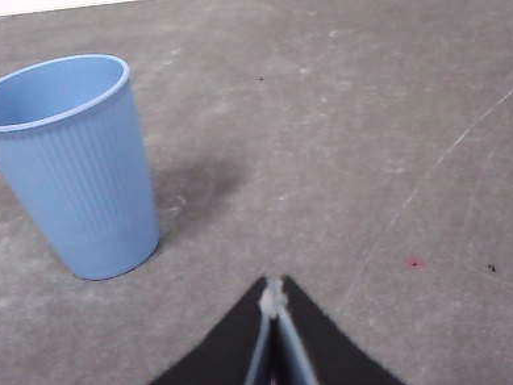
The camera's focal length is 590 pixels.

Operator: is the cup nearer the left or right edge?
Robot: left
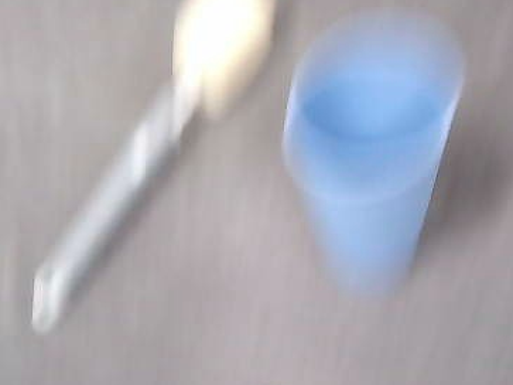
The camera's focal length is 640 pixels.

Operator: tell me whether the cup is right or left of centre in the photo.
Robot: right
